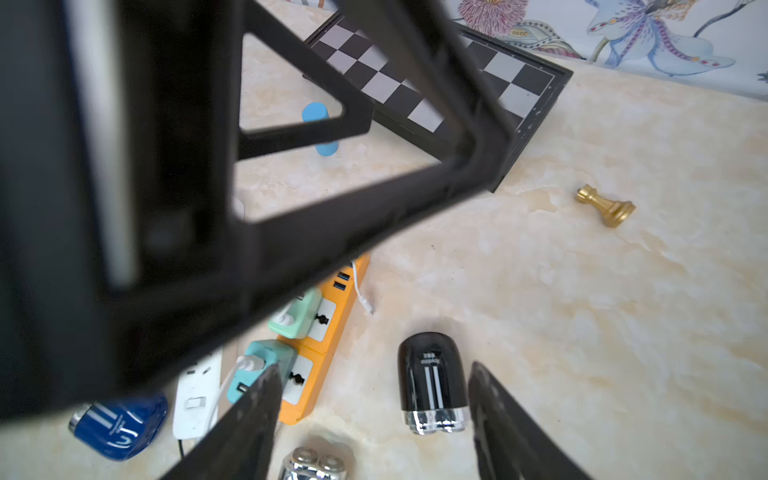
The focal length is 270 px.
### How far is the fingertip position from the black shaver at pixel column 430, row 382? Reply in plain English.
Straight-line range from the fingertips to the black shaver at pixel column 430, row 382: 14.9 centimeters.

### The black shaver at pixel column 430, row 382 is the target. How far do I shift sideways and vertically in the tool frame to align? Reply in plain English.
In the gripper frame, pointing the fingers straight at the black shaver at pixel column 430, row 382 calls for a shift of 4.5 centimeters right and 11.5 centimeters down.

